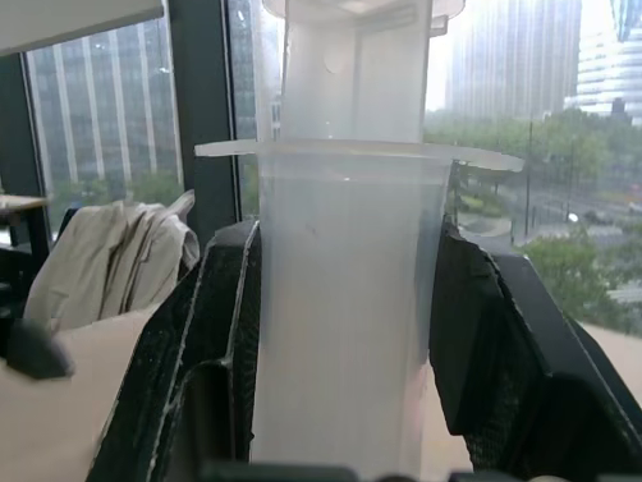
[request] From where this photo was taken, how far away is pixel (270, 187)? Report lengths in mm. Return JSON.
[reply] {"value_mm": 89}
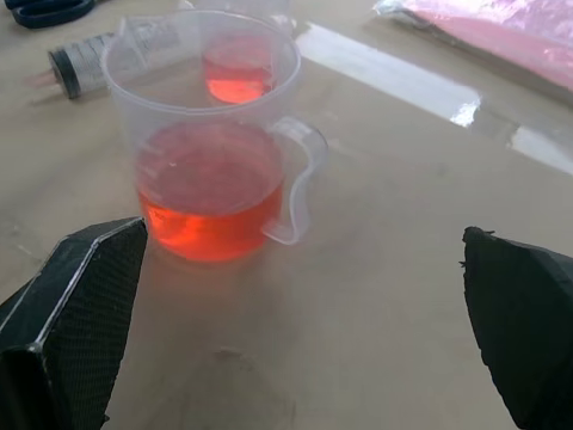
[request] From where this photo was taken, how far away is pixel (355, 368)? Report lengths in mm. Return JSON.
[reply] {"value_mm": 200}
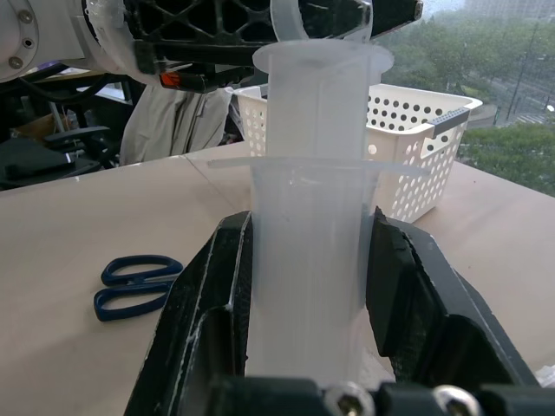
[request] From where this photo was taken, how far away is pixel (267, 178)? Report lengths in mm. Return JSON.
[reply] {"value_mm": 86}
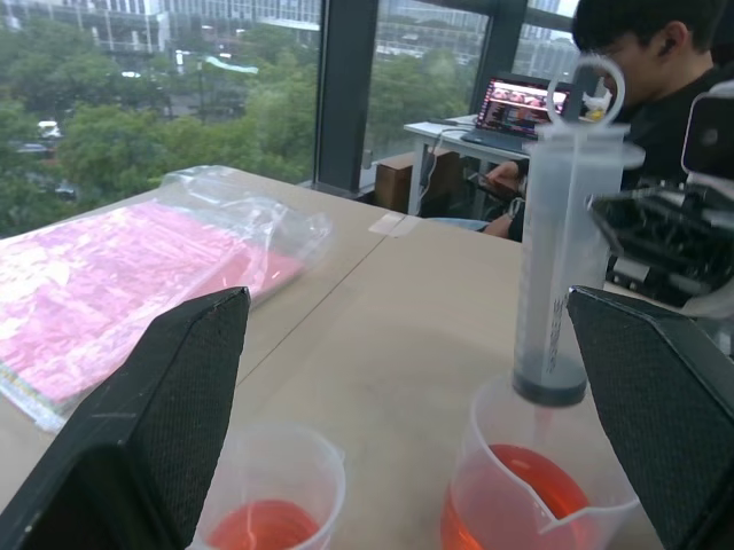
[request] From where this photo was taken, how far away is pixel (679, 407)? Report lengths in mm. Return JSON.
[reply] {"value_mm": 66}
